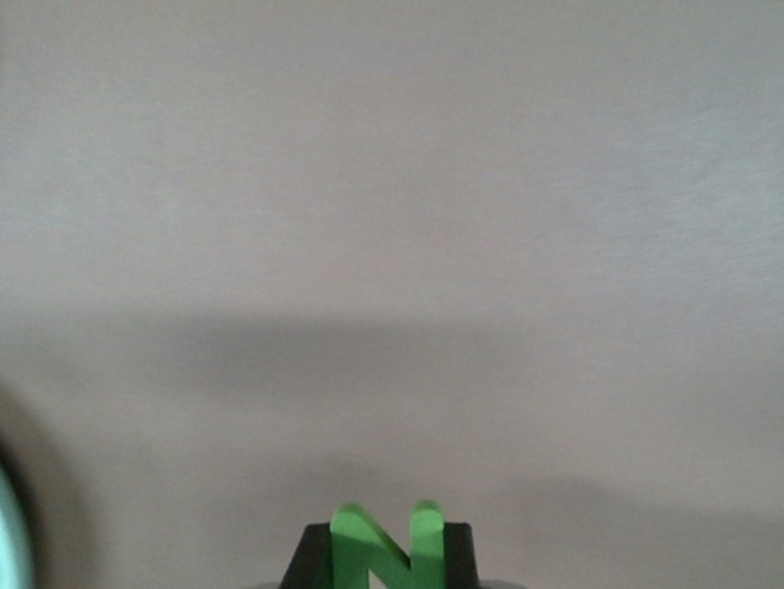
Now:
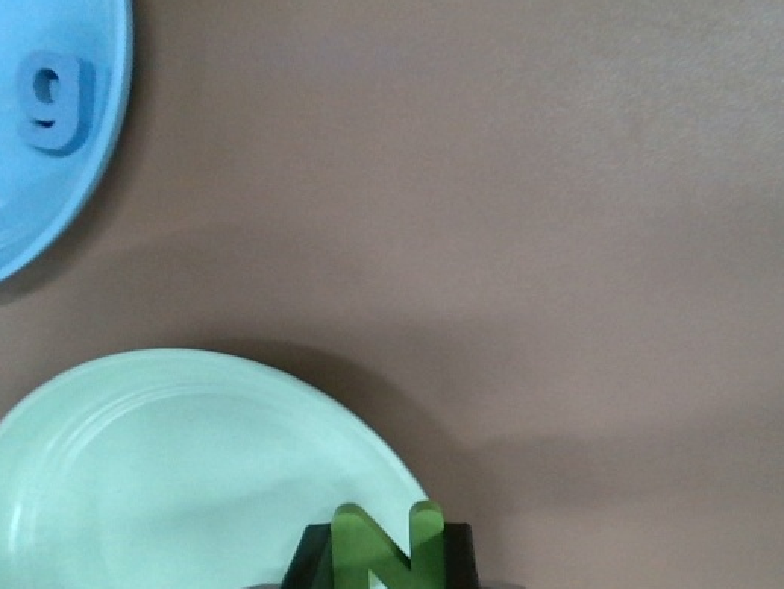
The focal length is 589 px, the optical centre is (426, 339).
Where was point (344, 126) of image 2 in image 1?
[46, 207]
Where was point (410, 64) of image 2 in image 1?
[107, 177]
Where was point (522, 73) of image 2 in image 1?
[187, 214]
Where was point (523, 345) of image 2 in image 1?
[138, 428]
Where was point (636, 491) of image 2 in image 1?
[197, 576]
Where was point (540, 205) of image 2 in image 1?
[176, 321]
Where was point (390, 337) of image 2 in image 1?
[39, 386]
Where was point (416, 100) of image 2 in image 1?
[104, 207]
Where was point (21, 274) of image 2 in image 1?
out of view
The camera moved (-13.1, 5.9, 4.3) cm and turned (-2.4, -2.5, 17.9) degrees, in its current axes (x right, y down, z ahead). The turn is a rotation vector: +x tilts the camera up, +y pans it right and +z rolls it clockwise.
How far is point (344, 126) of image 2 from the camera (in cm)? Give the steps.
Match in image 1: (46, 207)
Lens distortion: small
With the camera's turn undone = (46, 207) rotated by (2.4, 2.5, -17.9) degrees = (54, 302)
Parallax in x = 54 - 344 = -290 px
Pixels from centre = 54 - 426 = -372 px
Depth = (focal length * move right - pixels from centre * move ahead) / parallax = (589 * (-13.1) - (-372) * 4.3) / (-290) = (-7715.9 - (-1599.6)) / (-290) = -6116.3 / (-290) = 21.1 cm
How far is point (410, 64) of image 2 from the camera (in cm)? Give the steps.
Match in image 1: (107, 177)
Lens distortion: small
With the camera's turn undone = (107, 177) rotated by (2.4, 2.5, -17.9) degrees = (99, 256)
Parallax in x = 99 - 410 = -311 px
Pixels from centre = 99 - 426 = -327 px
Depth = (focal length * move right - pixels from centre * move ahead) / parallax = (589 * (-13.1) - (-327) * 4.3) / (-311) = (-7715.9 - (-1406.1)) / (-311) = -6309.8 / (-311) = 20.3 cm
